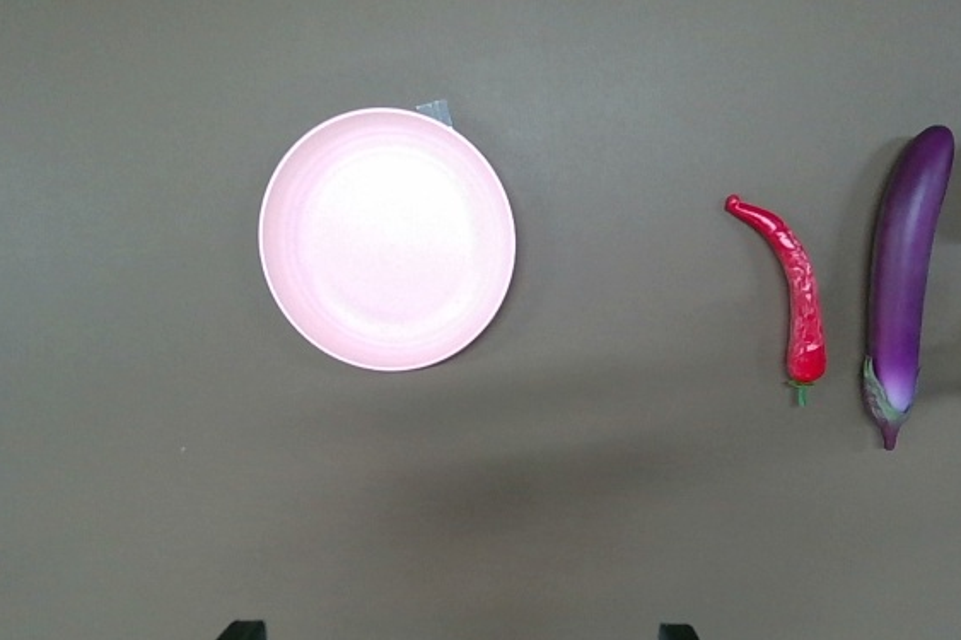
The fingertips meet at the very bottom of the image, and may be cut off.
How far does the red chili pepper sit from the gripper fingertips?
About 0.447 metres.
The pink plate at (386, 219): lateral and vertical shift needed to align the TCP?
Left: 0.085 metres, then up: 0.162 metres.
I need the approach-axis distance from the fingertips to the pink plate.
About 0.368 metres.
